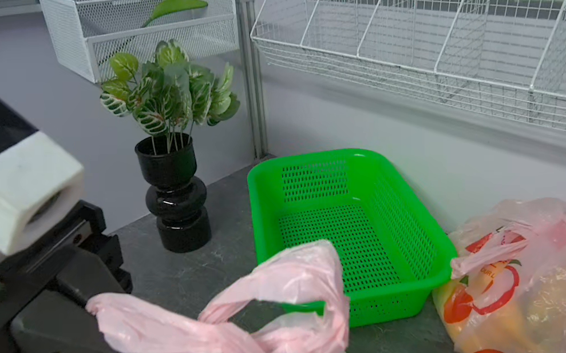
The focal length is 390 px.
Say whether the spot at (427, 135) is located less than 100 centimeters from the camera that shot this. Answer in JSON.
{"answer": true}
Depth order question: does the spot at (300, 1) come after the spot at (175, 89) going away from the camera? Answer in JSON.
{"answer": true}
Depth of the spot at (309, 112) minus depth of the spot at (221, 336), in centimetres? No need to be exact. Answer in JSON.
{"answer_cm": 73}
